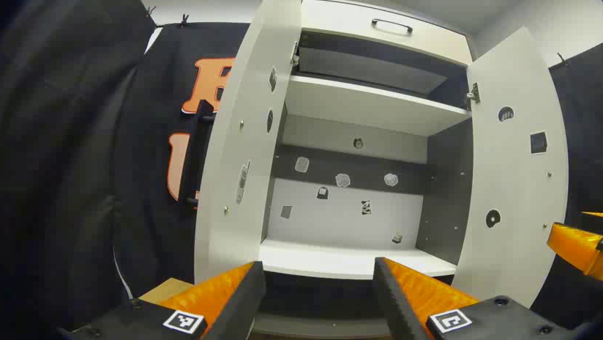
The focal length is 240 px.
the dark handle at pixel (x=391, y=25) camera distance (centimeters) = 48
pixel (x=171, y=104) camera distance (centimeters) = 82
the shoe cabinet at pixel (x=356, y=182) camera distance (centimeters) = 66
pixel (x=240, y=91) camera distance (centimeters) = 20
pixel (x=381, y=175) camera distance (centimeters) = 66
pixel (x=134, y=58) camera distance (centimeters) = 79
